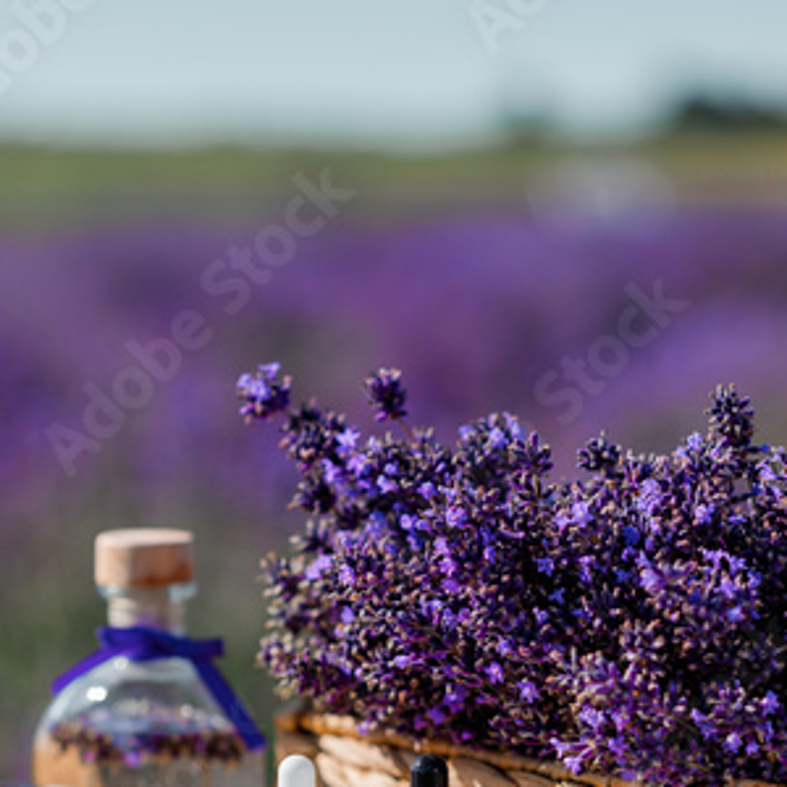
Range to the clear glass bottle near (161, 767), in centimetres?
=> approximately 105.0 centimetres
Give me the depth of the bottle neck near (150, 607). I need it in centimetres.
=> approximately 104.9 centimetres
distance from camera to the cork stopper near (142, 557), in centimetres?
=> approximately 103.6 centimetres
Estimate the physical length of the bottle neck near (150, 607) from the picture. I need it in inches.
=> approximately 1.1 inches
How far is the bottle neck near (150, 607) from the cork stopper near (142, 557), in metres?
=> approximately 0.022 metres
